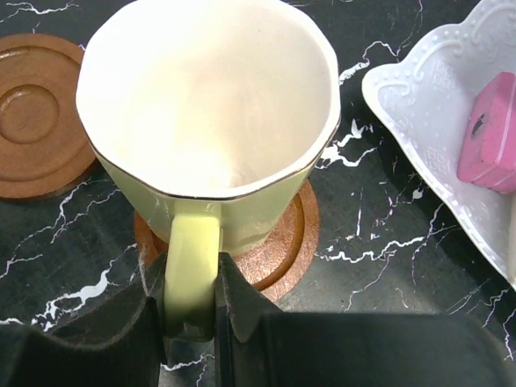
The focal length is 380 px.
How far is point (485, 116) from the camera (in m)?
0.23
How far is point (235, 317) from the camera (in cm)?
8.1
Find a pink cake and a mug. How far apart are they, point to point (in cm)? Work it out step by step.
Pink cake: at (505, 140), depth ≈ 22.1 cm
Mug: at (207, 100), depth ≈ 15.7 cm
Gap in the image plane ≈ 17.4 cm
Depth gap = 22.1 − 15.7 = 6.4 cm
Straight-line distance = √(gap in the image plane² + depth gap²) = √(17.4² + 6.4²) = 18.5 cm
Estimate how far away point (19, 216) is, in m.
0.23
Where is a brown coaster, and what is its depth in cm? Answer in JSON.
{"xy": [10, 138], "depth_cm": 23.4}
